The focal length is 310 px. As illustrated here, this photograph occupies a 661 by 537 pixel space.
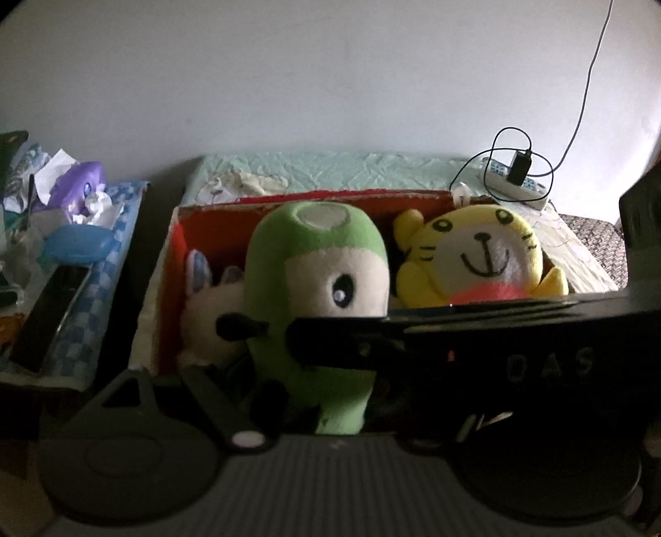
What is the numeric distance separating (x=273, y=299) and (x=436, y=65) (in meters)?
0.595

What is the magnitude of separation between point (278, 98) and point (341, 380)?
1.748 ft

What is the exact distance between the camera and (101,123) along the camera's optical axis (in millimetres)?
411

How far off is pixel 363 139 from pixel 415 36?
24.3 cm

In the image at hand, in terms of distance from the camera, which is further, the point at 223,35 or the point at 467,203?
the point at 223,35

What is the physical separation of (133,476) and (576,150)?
1.062m

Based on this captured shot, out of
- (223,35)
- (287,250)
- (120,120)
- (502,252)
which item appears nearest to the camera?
(287,250)

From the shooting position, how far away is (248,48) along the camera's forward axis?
407 millimetres

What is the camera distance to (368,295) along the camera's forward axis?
127 mm

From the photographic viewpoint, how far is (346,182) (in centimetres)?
49.9

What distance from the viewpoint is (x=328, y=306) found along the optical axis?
11.8 cm

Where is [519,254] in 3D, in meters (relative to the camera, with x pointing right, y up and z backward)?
(0.130, 0.015, -0.196)

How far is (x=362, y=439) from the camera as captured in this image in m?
0.060

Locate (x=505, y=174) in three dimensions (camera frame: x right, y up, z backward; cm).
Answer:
(35.0, 21.4, -56.3)

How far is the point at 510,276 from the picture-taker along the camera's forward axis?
7.49 inches

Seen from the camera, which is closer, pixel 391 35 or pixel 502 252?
pixel 502 252

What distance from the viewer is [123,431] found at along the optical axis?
0.051 meters

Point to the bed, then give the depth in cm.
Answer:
(372, 169), 54.6 cm
